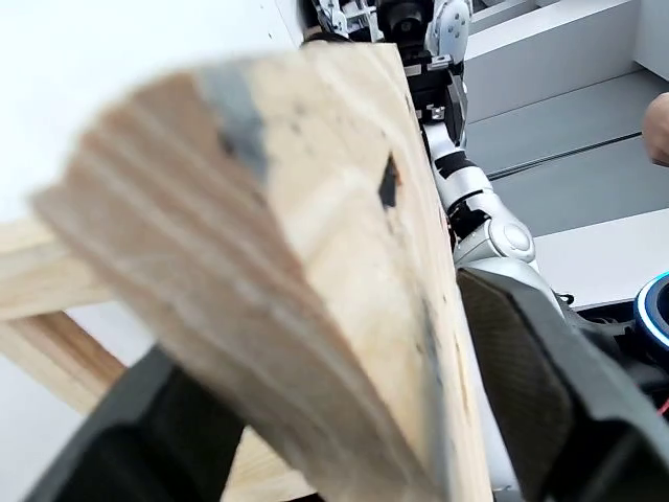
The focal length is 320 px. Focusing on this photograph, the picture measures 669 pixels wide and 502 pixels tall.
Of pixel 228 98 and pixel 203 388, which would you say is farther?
pixel 203 388

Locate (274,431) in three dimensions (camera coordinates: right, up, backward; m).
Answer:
(-0.015, -0.032, -0.062)

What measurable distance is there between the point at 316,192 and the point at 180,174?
19 mm

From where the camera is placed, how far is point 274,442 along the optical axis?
2.52 inches

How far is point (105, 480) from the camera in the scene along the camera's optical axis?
4.7 centimetres

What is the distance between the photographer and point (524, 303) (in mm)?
67

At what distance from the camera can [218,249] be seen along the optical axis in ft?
0.15

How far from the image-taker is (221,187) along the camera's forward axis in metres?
0.04

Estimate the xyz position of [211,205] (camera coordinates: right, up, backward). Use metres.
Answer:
(-0.019, 0.009, -0.044)

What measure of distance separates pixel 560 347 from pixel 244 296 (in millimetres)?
57

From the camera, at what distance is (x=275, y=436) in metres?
0.06

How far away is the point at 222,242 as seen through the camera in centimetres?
4.6

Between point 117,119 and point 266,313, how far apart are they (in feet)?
0.11

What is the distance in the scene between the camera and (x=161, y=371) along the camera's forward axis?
0.185 feet

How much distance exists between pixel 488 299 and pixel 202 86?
0.230 ft

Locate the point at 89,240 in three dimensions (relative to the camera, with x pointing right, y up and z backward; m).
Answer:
(-0.040, 0.004, -0.049)

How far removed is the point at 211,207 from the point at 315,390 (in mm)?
35

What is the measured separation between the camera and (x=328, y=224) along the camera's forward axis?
0.05 metres

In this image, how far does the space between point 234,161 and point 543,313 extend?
6.3cm
